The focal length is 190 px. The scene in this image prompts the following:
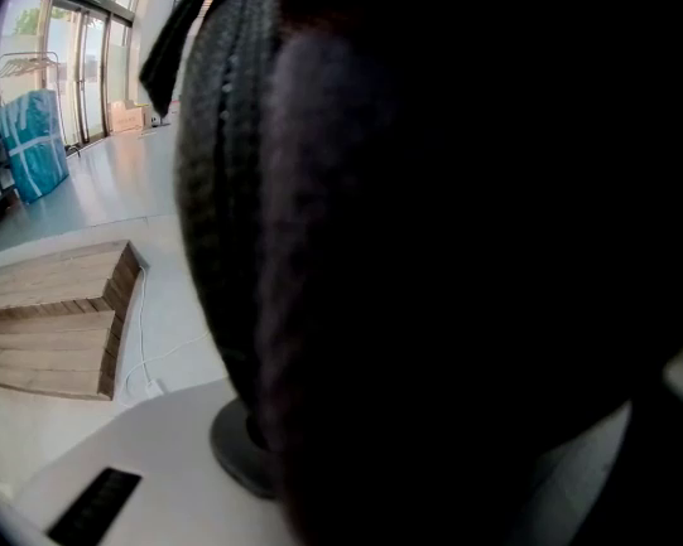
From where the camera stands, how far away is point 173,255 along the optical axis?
33.69 inches

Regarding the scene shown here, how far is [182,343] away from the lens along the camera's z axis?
61.5 cm

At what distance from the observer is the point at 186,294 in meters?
0.75

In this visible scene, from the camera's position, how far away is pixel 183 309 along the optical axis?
2.308 ft

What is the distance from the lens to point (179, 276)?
2.614 ft
